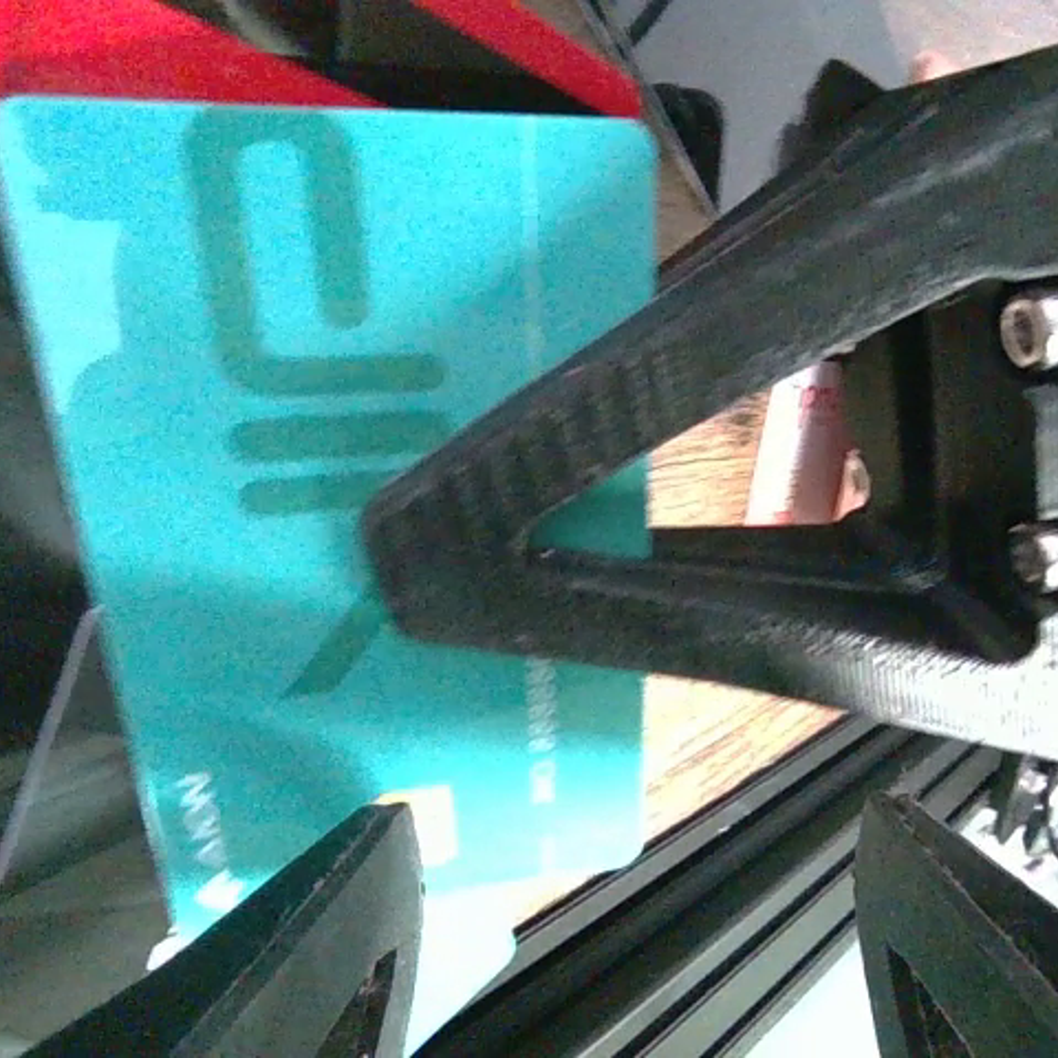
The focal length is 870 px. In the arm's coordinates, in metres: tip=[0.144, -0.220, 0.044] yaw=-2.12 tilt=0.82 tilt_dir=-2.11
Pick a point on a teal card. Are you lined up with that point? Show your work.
Teal card: at (276, 298)
Spot straight below the gripper: (540, 783)
Error right in the image ≈ -0.016 m
Error up in the image ≈ 0.058 m
Image right, in the arm's axes = (cos(yaw), sin(yaw)) = (cos(-2.12), sin(-2.12)) = (-0.522, -0.853)
Image up, in the arm's axes = (-sin(yaw), cos(yaw)) = (0.853, -0.522)
Move = error right · image right + error up · image up = -0.016 · (-0.522, -0.853) + 0.058 · (0.853, -0.522) = (0.058, -0.017) m
Goal = tip + move = (0.144, -0.220) + (0.058, -0.017) = (0.202, -0.237) m
Distance to move = √(0.058² + (-0.017)²) = 0.060 m
Lined up (within 0.02 m)? 0.060 ≥ 0.02, so no
